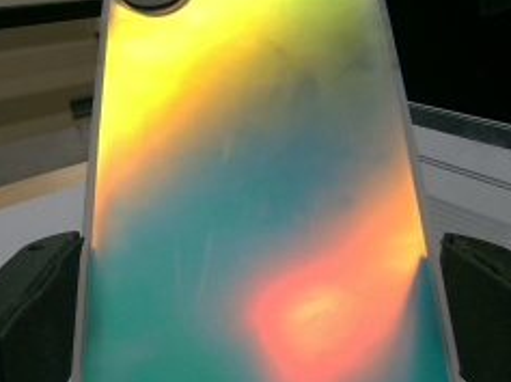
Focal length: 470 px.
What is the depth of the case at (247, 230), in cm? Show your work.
Actual size ~ 6.3 cm
Opposite edges: (85, 230), (423, 230)
Apparent size = 423 - 85 = 338 px
Depth = focal length * actual size / apparent size = 470 * 6.3 / 338 = 8.8 cm
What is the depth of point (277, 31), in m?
0.102
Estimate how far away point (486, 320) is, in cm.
7.8
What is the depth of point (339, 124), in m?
0.093
